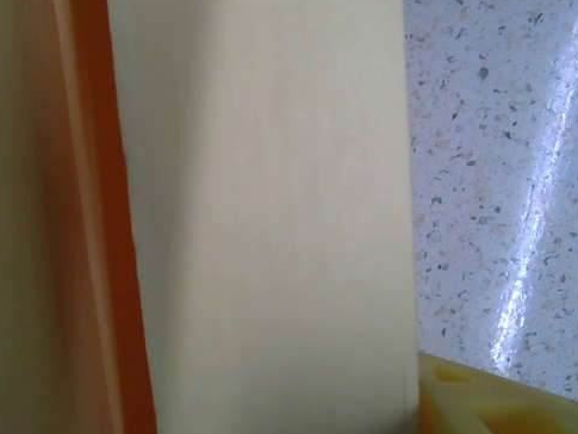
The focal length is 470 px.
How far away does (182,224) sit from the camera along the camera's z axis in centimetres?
6.0

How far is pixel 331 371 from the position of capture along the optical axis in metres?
0.065

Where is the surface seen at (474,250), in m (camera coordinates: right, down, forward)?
(0.066, 0.012, 0.170)

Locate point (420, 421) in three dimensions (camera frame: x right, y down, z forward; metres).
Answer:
(0.020, 0.031, 0.072)

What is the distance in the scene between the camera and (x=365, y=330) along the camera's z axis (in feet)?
0.216

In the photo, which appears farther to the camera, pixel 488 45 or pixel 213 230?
pixel 488 45

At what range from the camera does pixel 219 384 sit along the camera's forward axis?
0.206 ft

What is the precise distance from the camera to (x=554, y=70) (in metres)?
0.161

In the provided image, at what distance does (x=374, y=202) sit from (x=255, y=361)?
0.027 meters

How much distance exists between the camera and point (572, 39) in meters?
0.159

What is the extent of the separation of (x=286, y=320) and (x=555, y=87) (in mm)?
146

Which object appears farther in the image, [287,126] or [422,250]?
[422,250]

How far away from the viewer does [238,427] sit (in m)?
0.063

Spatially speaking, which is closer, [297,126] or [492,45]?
[297,126]

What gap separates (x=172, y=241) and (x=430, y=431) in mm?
48

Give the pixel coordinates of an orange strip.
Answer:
(106, 216)

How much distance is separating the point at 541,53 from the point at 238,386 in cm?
15.5

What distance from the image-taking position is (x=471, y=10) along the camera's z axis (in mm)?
158
